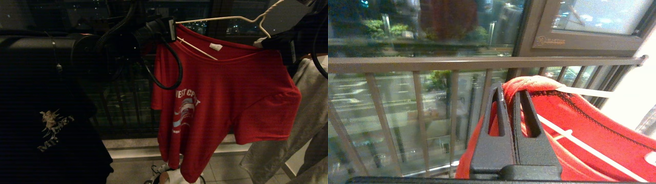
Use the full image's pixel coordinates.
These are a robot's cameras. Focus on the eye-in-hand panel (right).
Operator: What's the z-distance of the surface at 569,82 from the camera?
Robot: The surface at 569,82 lies at roughly 85.8 cm from the camera.
